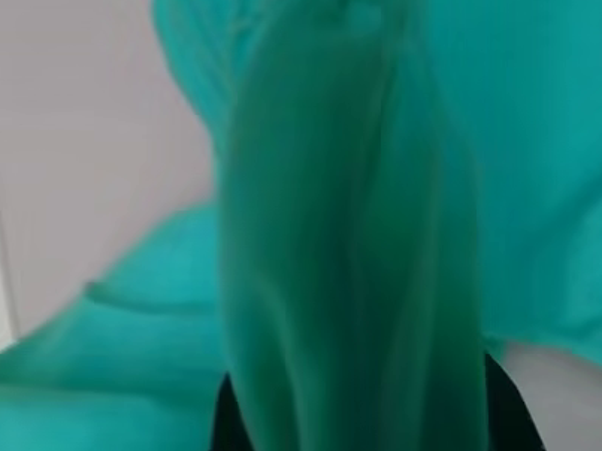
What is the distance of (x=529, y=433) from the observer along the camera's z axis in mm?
70

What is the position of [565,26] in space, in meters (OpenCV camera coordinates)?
(0.078, -0.059, 0.174)

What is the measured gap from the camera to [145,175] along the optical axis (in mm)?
218

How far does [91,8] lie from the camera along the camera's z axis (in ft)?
0.801

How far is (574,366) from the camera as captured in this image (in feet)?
0.492

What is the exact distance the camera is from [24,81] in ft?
0.814

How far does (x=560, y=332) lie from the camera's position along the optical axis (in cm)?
14.5

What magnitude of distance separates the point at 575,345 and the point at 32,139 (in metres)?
0.213

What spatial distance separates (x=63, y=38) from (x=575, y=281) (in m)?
0.218

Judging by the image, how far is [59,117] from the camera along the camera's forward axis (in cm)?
23.8

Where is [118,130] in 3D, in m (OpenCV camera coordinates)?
(-0.071, -0.037, 0.227)

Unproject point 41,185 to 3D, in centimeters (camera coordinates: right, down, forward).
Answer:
(-10.5, -1.6, 23.3)

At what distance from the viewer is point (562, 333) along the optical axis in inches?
5.71

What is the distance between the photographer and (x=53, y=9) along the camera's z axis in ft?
0.826
